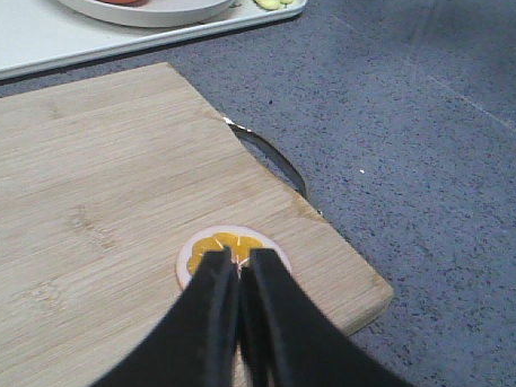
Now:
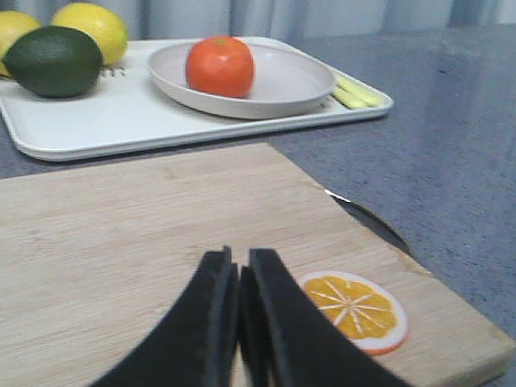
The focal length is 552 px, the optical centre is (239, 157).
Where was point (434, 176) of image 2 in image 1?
[340, 90]
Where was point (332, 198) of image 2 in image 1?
[232, 129]
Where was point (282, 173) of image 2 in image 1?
[180, 102]
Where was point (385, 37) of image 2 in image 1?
out of view
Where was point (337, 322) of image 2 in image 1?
hidden
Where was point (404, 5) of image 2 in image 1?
out of view
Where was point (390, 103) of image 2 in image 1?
[304, 0]
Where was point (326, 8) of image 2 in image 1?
out of view
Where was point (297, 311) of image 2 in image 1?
on the gripper
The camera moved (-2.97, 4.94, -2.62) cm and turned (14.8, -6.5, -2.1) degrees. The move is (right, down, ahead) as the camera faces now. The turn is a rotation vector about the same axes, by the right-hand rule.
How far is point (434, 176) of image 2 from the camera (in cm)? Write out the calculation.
Match in image 1: (340, 90)
Lens distortion: small
Corrected for the turn = (340, 90) rotated by (-14.8, 6.5, 2.1) degrees = (407, 239)
Disparity in y = 239 − 176 = 63 px
Pixels from centre = 239 − 157 = 82 px
Depth = (focal length × move down − pixels from centre × move ahead) / disparity = (552 × 4.94 − 82 × (-2.62)) / 63 = (2726.88 − (-214.84)) / 63 = 2941.72 / 63 = 46.7 cm
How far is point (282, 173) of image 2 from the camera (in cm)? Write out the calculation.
Match in image 1: (180, 102)
Lens distortion: small
Corrected for the turn = (180, 102) rotated by (-14.8, 6.5, 2.1) degrees = (242, 245)
Disparity in y = 245 − 173 = 72 px
Pixels from centre = 245 − 157 = 88 px
Depth = (focal length × move down − pixels from centre × move ahead) / disparity = (552 × 4.94 − 88 × (-2.62)) / 72 = (2726.88 − (-230.56)) / 72 = 2957.44 / 72 = 41.1 cm
